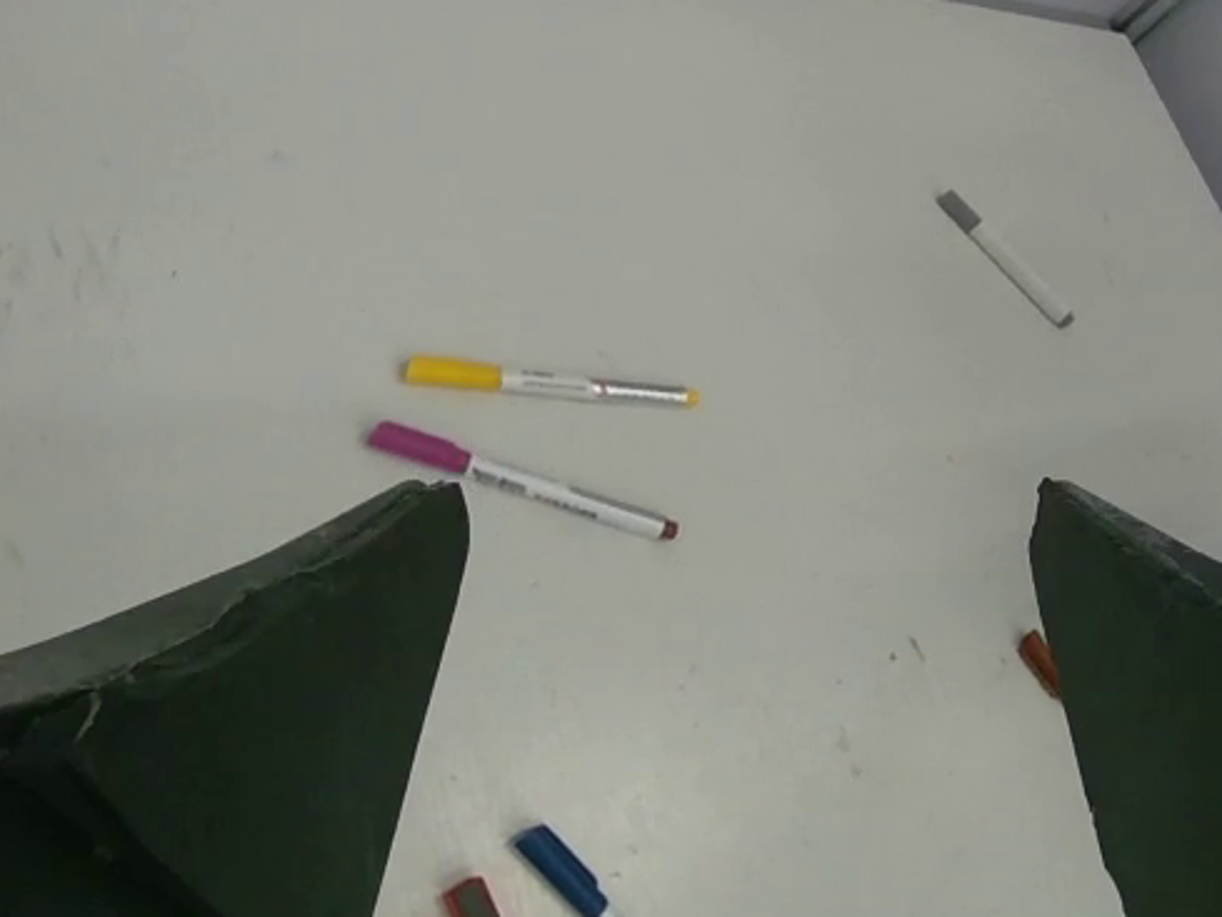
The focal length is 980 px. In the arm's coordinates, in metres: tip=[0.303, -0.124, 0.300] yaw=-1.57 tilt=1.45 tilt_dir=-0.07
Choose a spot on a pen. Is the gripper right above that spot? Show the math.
Pen: at (416, 446)
Where the gripper would land: (391, 781)
Error right in the image ~ -0.017 m (as if seen from straight overhead; perspective puts the point's pixel right of the landing spot)
Error up in the image ~ 0.130 m
Image right, in the arm's axes = (cos(yaw), sin(yaw)) = (cos(-1.57), sin(-1.57)) = (0.001, -1.000)
Image up, in the arm's axes = (-sin(yaw), cos(yaw)) = (1.000, 0.001)
Move = error right * image right + error up * image up = -0.017 * (0.001, -1.000) + 0.130 * (1.000, 0.001) = (0.130, 0.017) m
New position = tip + move = (0.303, -0.124) + (0.130, 0.017) = (0.433, -0.107) m
Distance to move = sqrt(0.130**2 + 0.017**2) = 0.131 m
Lined up (within 0.02 m)? 0.131 >= 0.02, so no
